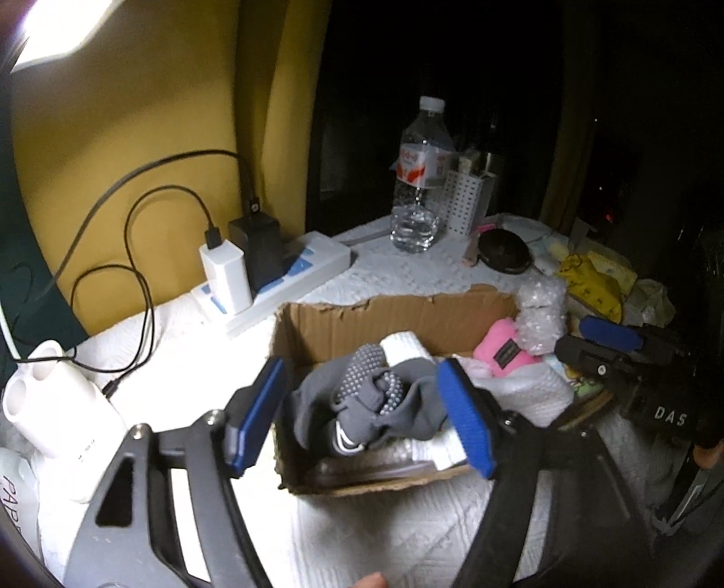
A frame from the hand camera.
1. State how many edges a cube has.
A cube has 12 edges.
2. How far away does the spot at pixel (360, 155) sit from the point where this was shot?
43.5 centimeters.
3. From the camera's point of view, is the spot at pixel (544, 255) or the spot at pixel (142, 369) farther away?
The spot at pixel (544, 255).
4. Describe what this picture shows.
A gripper with blue-padded jaws reaches toward an open cardboard box of fabric items on a cluttered, white-covered table, with a power strip, cables and a water bottle behind it.
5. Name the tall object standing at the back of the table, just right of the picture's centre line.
a clear plastic bottle
6. Which one is closer to the lens, the bubble-wrap roll located at (540, 316) or the spot at pixel (428, 172), in this image?
The bubble-wrap roll located at (540, 316).
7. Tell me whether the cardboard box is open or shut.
The cardboard box is open.
8. Check whether the spot at pixel (272, 235) lies at a greater depth than the torn cardboard box located at (385, 311).
Yes.
